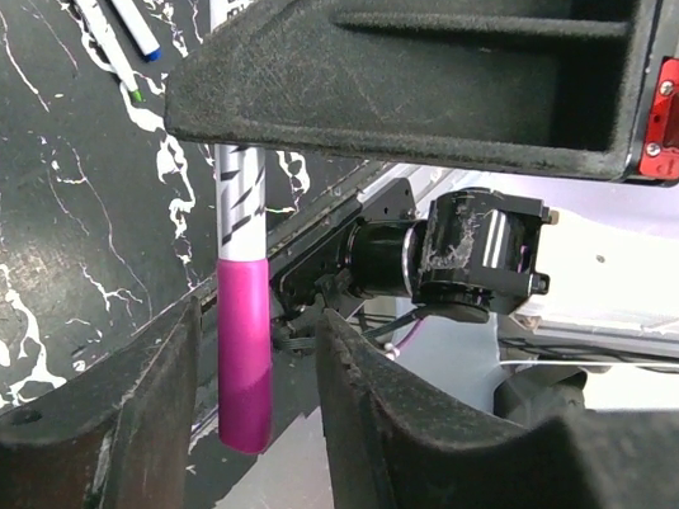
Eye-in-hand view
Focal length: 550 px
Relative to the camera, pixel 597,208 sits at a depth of 62 cm.
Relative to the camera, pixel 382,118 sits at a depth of 11 cm.
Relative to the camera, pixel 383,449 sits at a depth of 8 cm.
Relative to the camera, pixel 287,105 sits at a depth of 10 cm.
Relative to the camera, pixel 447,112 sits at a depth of 11 cm.
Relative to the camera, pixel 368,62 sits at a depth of 10 cm.
